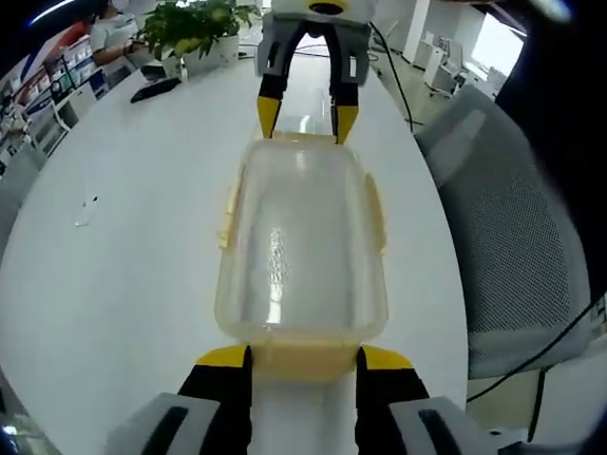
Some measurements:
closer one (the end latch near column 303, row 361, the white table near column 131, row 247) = The end latch.
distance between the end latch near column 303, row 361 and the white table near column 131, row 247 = 26.5 cm.
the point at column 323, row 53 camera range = 67.4 cm.
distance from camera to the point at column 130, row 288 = 20.4 cm.
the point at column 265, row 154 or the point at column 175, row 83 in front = The point at column 265, row 154.
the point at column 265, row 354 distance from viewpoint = 10.5 cm.
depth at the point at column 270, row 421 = 14.9 cm.
